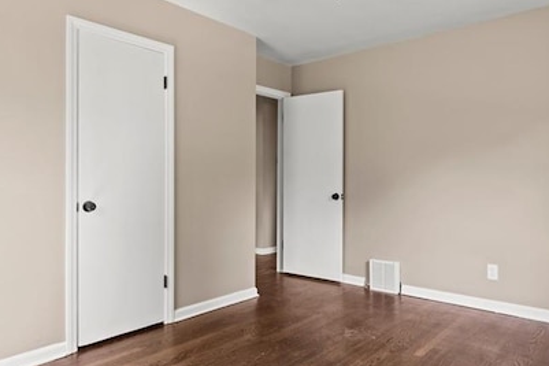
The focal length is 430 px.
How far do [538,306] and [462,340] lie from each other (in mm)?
905

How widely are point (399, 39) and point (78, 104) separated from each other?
294 centimetres

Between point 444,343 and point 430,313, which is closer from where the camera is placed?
point 444,343

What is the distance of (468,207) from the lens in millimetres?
3707

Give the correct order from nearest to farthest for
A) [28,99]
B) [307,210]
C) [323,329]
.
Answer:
1. [28,99]
2. [323,329]
3. [307,210]

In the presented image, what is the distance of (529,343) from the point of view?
2857 mm

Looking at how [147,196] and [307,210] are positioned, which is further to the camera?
[307,210]

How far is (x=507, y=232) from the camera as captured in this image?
3.49 metres

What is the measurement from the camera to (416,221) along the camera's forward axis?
13.3ft

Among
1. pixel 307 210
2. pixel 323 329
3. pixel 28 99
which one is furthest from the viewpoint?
pixel 307 210

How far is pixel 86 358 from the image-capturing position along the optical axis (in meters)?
2.80

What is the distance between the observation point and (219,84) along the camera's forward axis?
384cm

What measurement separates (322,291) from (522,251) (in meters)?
1.87

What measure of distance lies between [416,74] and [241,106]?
5.65ft

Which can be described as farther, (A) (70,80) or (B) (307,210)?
(B) (307,210)

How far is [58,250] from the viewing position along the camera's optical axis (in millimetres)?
2829

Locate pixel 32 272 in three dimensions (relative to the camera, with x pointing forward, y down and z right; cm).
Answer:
(271, 54, -148)

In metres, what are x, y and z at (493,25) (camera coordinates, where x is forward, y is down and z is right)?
(3.57, -1.36, 1.90)

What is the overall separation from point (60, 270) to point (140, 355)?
75 cm

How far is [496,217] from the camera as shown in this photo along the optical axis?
355 centimetres

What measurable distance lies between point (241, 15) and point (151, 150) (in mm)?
1387

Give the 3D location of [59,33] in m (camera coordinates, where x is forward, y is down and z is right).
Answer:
(2.81, -0.96, -1.37)

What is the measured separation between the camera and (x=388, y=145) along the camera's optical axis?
4263 millimetres
